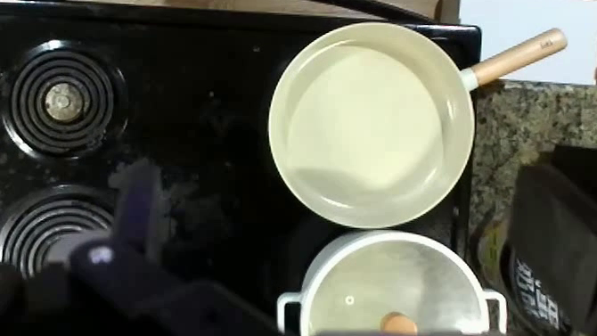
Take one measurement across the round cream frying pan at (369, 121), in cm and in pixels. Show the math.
Real size ≈ 26.7 cm
Edge pixels: (410, 221), (418, 32)
Size in pixels = √((418 − 410)² + (221 − 32)²) = 189 px
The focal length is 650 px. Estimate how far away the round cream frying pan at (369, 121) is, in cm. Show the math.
Distance = focal length × real size ÷ size in pixels = 650 × 26.7 ÷ 189 = 91.8 cm
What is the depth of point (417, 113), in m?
0.962
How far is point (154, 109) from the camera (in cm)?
96.6
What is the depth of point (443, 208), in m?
0.990
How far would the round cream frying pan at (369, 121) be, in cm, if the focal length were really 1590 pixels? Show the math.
Distance = focal length × real size ÷ size in pixels = 1590 × 26.7 ÷ 189 = 224.6 cm
